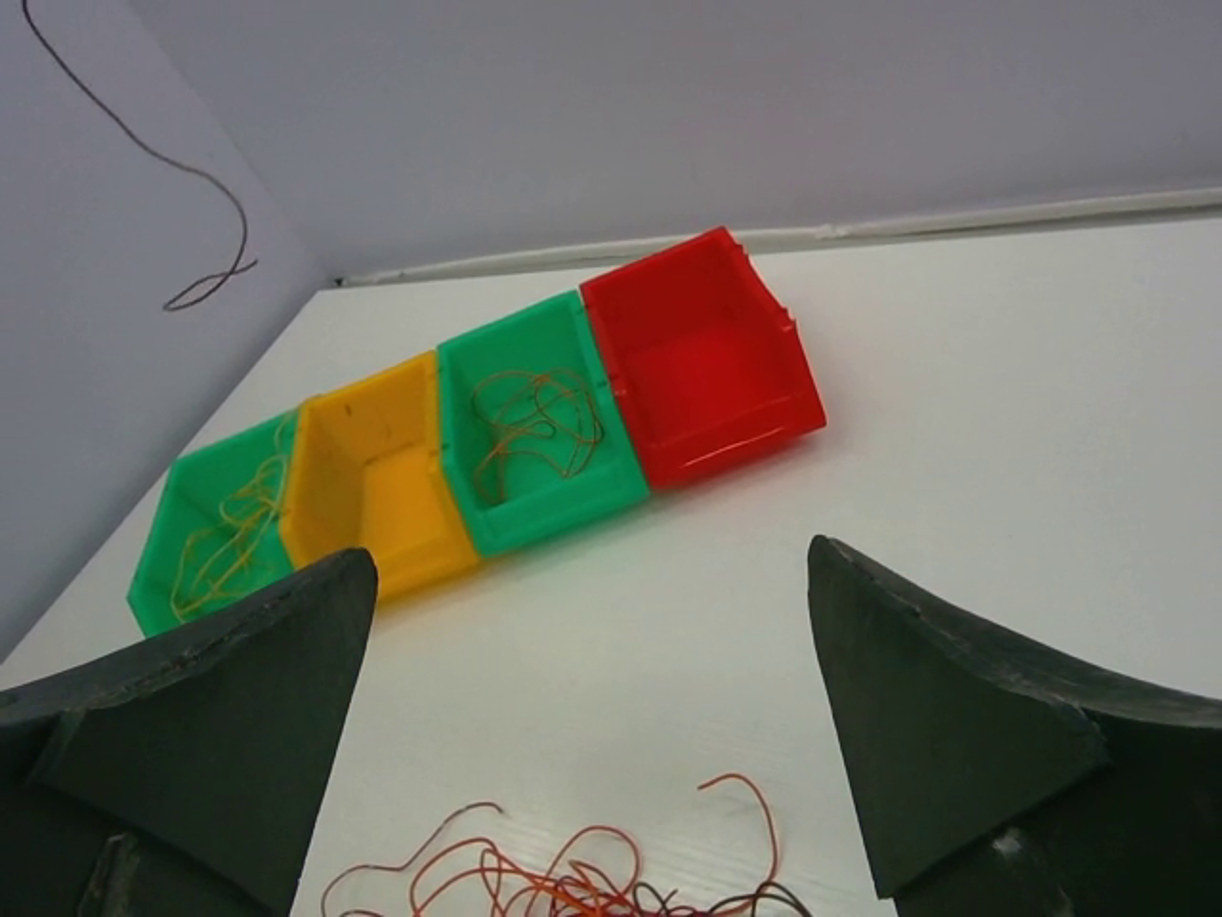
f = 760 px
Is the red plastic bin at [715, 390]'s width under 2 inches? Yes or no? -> no
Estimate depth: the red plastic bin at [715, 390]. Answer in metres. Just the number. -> 0.556
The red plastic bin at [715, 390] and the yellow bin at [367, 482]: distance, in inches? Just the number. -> 11.7
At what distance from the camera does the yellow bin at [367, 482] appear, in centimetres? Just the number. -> 62.7
